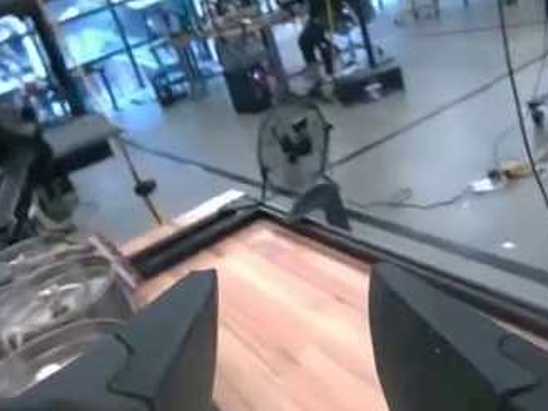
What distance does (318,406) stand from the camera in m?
0.47

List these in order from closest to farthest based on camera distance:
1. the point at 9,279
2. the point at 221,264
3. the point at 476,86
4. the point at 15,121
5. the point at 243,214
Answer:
the point at 9,279 < the point at 15,121 < the point at 221,264 < the point at 243,214 < the point at 476,86

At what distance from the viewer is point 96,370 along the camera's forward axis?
64 mm

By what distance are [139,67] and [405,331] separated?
17.871 feet

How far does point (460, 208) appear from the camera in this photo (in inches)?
99.58

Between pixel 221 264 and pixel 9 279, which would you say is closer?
pixel 9 279

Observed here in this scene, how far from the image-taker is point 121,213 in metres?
3.57

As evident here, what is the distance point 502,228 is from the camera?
7.409ft

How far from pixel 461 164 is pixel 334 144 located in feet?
3.74

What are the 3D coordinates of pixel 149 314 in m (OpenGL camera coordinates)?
(-0.019, -0.016, -0.081)

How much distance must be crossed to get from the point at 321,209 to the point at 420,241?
1.67m

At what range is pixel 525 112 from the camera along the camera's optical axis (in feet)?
10.73

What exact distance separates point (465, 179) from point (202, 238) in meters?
2.22

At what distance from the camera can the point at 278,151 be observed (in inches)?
119.29

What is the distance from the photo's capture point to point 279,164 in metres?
3.03

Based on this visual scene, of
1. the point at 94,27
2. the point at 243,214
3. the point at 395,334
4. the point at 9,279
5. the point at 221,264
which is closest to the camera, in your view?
the point at 395,334

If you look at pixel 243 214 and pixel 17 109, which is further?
pixel 243 214

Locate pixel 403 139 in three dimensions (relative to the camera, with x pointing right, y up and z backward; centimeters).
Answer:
(84.7, 43.5, -358.7)

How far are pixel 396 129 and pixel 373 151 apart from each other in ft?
1.21

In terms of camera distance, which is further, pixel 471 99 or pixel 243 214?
pixel 471 99

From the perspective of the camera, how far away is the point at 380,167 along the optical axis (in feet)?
10.73

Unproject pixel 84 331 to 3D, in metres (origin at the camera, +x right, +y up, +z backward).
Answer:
(-0.087, -0.058, -0.244)

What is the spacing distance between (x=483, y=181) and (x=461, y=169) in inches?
8.28
